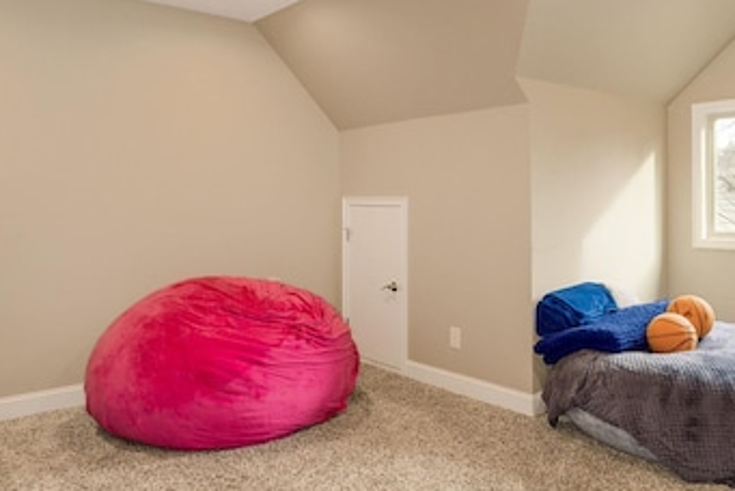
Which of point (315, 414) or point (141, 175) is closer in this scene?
point (315, 414)

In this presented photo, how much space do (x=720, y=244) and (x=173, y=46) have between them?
3.96 m

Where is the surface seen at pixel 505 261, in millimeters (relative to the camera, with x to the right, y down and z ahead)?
(836, 92, 3711)

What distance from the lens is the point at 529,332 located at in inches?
141

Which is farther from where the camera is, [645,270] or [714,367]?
[645,270]

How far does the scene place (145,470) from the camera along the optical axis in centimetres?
314

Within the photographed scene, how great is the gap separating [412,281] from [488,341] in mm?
772

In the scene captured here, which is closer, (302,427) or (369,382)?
(302,427)

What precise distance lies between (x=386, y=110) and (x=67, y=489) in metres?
2.83

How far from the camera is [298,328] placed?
3529 mm

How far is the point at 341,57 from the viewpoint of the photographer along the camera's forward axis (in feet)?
14.0

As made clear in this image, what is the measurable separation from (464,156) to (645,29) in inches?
52.4

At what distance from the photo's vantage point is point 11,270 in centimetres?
394

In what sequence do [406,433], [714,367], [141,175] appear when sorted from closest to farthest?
[714,367] < [406,433] < [141,175]

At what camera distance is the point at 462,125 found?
13.0 feet

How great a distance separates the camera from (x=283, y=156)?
4.80 metres

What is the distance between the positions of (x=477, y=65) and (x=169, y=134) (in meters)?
2.09

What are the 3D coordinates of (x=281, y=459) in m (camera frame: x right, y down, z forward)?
(-0.38, 1.01, 3.17)

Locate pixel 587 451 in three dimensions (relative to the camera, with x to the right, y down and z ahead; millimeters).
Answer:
(1090, 1006, 3064)

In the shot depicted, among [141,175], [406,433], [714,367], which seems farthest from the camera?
[141,175]

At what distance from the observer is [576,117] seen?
3.76m

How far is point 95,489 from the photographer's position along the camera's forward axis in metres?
2.97

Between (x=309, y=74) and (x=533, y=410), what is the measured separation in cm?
281
